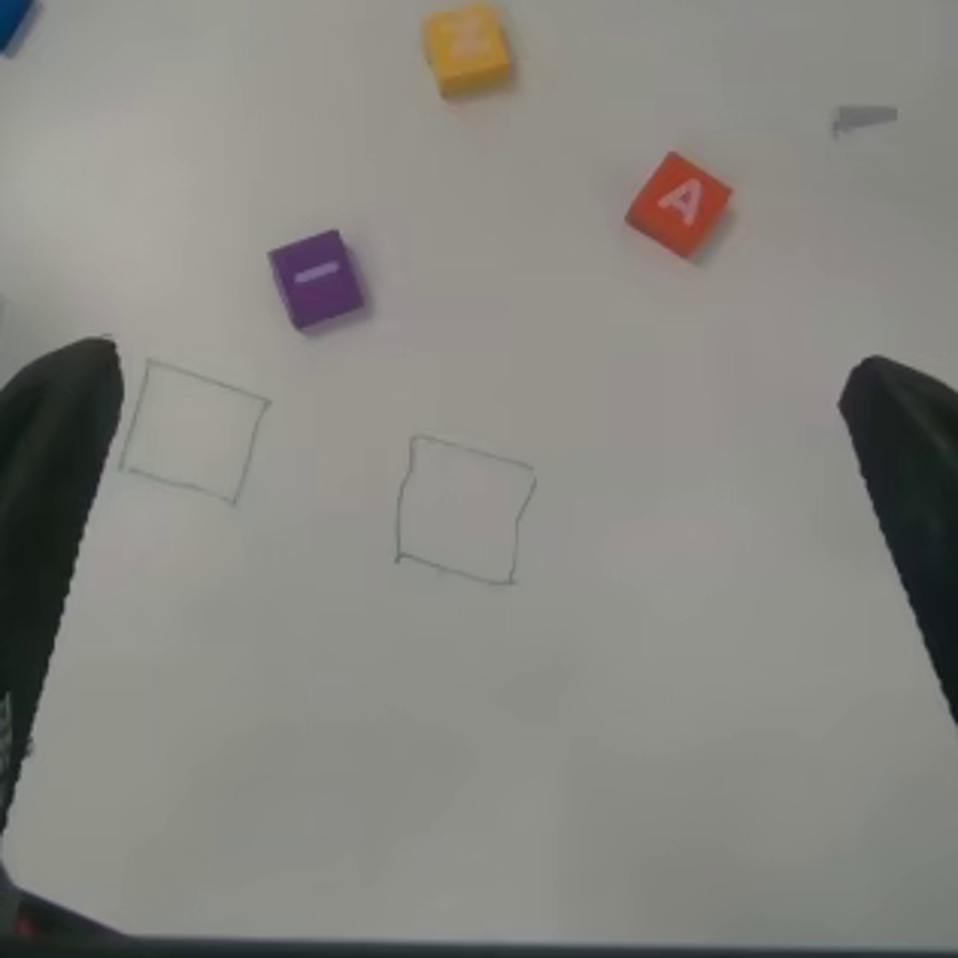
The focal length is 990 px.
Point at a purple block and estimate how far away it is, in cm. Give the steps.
Pixel: (313, 271)
Endpoints: (302, 239), (331, 316)
Span in the image = √((331 − 302)² + (316 − 239)²) = 82 px
Actual span ≈ 3.2 cm
Depth = focal length × actual span / span in the image = 990 × 3.2 / 82 = 38.6 cm
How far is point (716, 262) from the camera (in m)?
0.400
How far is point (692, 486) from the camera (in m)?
0.385
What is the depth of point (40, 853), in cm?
36.3
